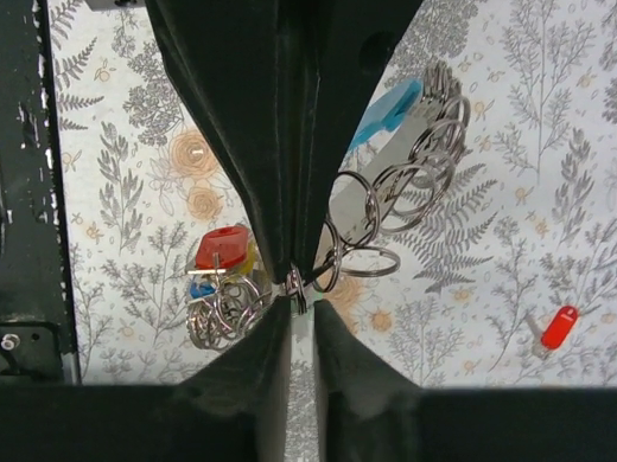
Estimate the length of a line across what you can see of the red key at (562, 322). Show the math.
Actual size ≈ 4.9 cm
Edges: (546, 347), (573, 307)
Apparent size = sqrt((573 - 546)^2 + (347 - 307)^2) = 48 px
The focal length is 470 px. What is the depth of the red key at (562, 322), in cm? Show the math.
Distance = focal length * actual size / apparent size = 470 * 4.9 / 48 = 48.0 cm
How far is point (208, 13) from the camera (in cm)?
7.4
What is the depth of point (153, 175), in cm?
38.7
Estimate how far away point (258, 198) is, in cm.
11.7
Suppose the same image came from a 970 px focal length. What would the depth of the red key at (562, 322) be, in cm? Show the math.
Distance = focal length * actual size / apparent size = 970 * 4.9 / 48 = 99.0 cm
